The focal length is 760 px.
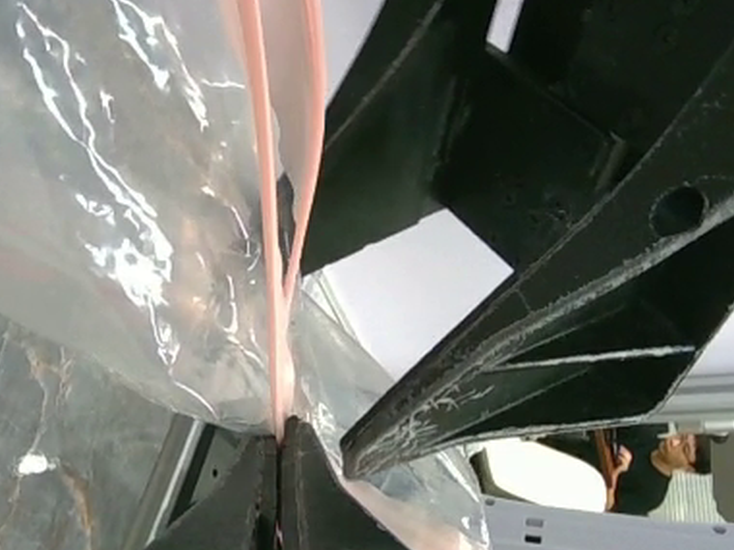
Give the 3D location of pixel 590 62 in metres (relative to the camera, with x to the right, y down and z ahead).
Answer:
(0.049, -0.047, 0.179)

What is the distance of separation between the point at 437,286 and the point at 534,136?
513 millimetres

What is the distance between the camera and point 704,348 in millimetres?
171

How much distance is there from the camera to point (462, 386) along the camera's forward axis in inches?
6.10

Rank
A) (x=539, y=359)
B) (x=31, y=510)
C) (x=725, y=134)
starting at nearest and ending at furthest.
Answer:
(x=725, y=134) → (x=539, y=359) → (x=31, y=510)

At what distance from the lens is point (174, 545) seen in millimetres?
83

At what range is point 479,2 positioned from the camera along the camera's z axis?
0.184 metres

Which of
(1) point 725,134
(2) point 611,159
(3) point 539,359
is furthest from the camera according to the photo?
(2) point 611,159

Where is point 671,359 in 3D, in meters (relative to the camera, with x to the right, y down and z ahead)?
(0.069, 0.020, 0.179)

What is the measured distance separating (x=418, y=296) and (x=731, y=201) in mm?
588

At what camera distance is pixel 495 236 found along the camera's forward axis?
21.8 cm

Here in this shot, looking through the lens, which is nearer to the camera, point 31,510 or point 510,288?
point 510,288

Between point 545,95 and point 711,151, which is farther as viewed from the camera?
point 545,95

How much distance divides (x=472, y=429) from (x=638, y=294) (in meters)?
0.048

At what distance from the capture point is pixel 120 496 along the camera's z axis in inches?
16.10

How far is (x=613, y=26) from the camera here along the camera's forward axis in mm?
171

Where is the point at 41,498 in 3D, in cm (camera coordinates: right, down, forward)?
(-16.2, 11.1, 35.4)

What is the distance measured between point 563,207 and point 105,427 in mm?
302

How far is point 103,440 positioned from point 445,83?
301mm

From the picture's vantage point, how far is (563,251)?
0.149 meters

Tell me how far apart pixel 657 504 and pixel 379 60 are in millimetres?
3843

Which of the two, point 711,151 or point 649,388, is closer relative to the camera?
point 711,151

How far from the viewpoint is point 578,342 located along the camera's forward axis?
0.168 metres
